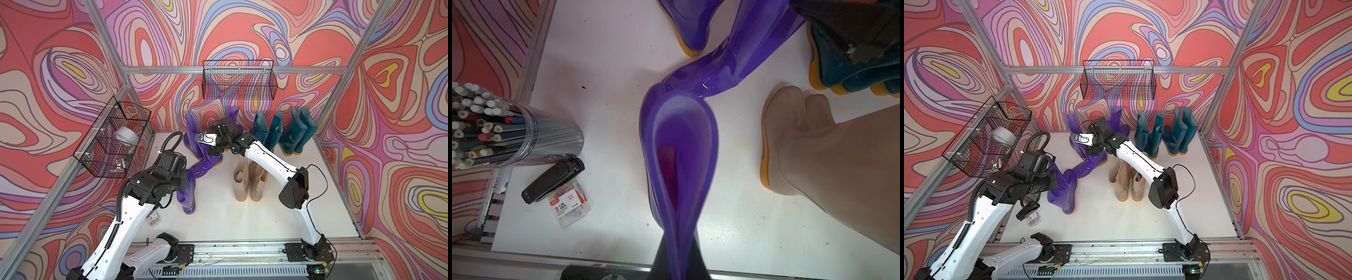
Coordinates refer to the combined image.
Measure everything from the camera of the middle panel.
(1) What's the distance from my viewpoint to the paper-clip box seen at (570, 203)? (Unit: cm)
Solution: Somewhere near 30.1 centimetres.
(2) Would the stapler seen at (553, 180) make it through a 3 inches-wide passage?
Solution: yes
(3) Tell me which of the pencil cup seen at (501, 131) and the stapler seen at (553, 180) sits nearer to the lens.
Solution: The pencil cup is nearer.
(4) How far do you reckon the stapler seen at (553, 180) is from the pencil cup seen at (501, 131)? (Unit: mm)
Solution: Best guess: 154 millimetres.
